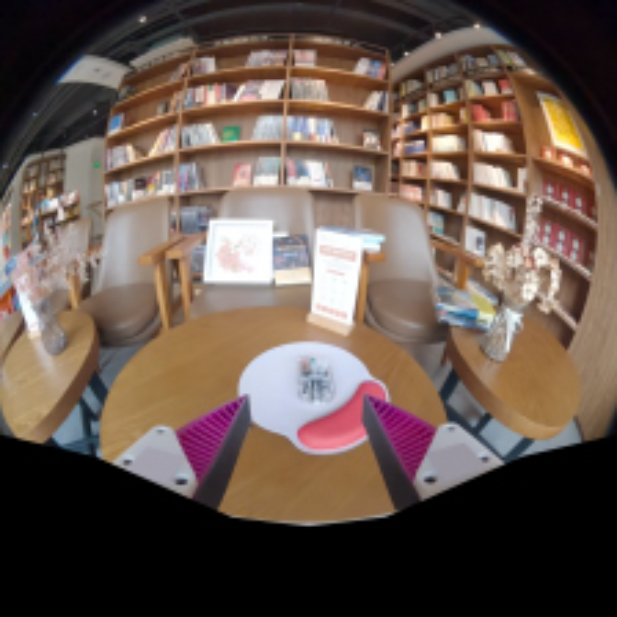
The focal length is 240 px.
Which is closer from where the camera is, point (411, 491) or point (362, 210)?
point (411, 491)

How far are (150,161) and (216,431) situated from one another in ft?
7.694

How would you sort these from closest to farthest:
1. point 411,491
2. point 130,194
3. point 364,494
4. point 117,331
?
1. point 411,491
2. point 364,494
3. point 117,331
4. point 130,194

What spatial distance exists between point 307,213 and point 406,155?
3.001 m

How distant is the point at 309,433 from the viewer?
0.298 metres

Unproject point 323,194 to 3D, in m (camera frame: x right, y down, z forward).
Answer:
(0.139, -1.057, 2.075)

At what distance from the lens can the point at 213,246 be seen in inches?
38.18

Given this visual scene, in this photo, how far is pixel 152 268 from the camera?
984 mm

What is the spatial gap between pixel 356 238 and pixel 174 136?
6.428 feet

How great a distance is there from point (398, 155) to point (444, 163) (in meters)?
1.282

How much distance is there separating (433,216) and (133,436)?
3.471m

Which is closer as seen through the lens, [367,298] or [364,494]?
[364,494]

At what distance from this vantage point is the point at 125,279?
952 mm

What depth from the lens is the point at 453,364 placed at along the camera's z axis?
510 mm

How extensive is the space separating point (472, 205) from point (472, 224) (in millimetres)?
290

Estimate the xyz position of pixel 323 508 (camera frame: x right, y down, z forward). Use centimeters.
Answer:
(1.8, 23.8, 20.9)

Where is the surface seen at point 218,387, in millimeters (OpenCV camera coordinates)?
(-153, 135, 375)

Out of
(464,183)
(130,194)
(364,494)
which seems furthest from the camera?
(464,183)

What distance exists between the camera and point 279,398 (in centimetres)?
36.7

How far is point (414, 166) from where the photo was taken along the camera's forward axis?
2.848 metres

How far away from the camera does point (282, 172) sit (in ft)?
5.501

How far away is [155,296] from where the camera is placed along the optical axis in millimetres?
872

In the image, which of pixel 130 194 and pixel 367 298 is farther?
pixel 130 194
